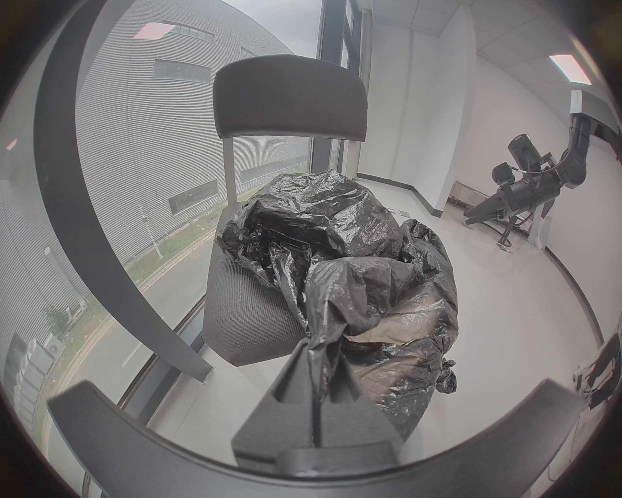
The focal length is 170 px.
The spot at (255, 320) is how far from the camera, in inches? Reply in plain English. 5.9 in.
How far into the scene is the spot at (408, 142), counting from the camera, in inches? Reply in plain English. 91.6 in from the camera.
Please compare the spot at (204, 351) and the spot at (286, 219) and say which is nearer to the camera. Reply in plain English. The spot at (286, 219) is nearer the lens.
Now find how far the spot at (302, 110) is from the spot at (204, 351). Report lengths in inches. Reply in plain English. Just about 30.7 in.
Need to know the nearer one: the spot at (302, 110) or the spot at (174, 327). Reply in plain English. Pretty sure it's the spot at (302, 110).
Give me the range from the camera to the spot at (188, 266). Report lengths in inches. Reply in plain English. Looks like 19.1 in.
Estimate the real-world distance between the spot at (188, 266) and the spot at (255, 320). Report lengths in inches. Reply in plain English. I get 19.3 in.
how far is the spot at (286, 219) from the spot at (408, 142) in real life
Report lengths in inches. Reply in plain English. The distance is about 130.1 in.
